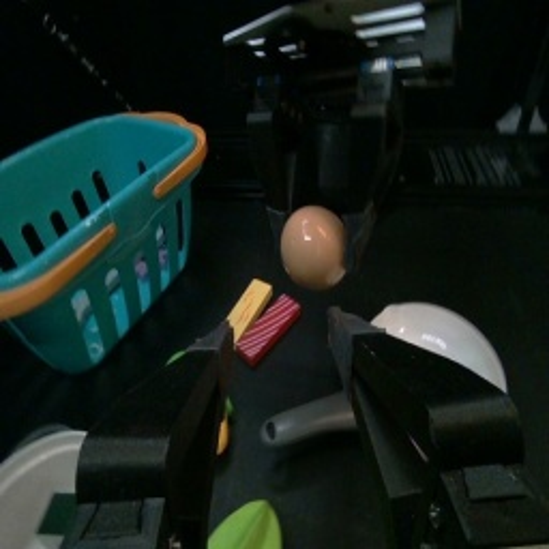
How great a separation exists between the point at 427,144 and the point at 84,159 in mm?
542

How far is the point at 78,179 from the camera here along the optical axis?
450mm

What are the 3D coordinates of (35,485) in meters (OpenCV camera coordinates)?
(-0.180, 0.118, 0.250)

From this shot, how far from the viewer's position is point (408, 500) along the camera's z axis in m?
0.099

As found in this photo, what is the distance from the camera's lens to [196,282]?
1.431ft

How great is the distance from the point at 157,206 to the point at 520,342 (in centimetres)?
38.5

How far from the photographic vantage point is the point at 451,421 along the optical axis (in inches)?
2.83

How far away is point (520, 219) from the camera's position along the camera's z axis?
43.6 cm

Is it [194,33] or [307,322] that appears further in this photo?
[194,33]

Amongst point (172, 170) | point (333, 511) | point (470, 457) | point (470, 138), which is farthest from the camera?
point (470, 138)

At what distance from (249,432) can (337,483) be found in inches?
3.25

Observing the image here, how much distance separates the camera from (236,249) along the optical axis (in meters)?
0.468

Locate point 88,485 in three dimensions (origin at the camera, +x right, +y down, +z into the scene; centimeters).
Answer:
(-3.8, 3.2, 6.9)

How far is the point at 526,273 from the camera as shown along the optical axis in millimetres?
379

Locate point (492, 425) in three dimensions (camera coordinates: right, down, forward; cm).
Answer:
(4.7, 2.4, 7.2)

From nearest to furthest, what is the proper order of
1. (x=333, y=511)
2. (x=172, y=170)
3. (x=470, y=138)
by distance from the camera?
(x=333, y=511) → (x=172, y=170) → (x=470, y=138)

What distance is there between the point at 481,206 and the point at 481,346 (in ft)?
0.753

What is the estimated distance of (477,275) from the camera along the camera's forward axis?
0.387 m

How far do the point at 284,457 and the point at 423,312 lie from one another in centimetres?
17.0

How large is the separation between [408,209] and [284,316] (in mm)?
236

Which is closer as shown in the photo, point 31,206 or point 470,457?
point 470,457

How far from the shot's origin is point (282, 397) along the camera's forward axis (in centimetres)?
31.9

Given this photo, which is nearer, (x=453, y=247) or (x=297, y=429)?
(x=297, y=429)
